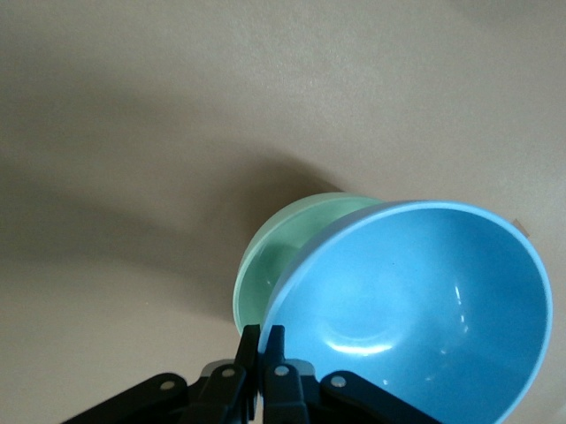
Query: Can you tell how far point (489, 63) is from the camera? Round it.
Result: Estimated at 24 cm.
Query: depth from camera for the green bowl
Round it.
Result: About 22 cm from the camera.
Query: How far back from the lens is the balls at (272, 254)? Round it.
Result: I can't find the balls in this picture.
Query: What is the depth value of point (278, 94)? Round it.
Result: Roughly 22 cm.
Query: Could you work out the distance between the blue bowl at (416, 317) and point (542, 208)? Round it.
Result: That's roughly 21 cm.
